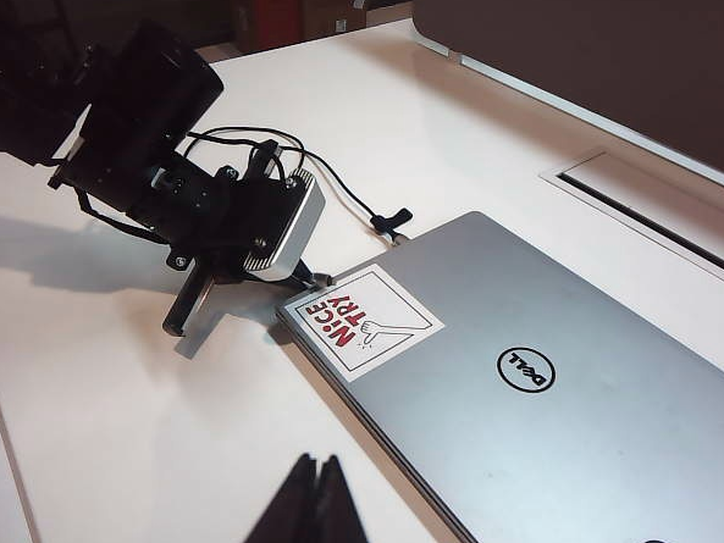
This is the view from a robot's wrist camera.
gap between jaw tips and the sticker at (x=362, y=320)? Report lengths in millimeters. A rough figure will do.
about 331 mm
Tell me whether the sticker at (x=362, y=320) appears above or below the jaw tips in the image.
above
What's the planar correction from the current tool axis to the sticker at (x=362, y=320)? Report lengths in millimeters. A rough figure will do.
left: 6 mm, then down: 179 mm
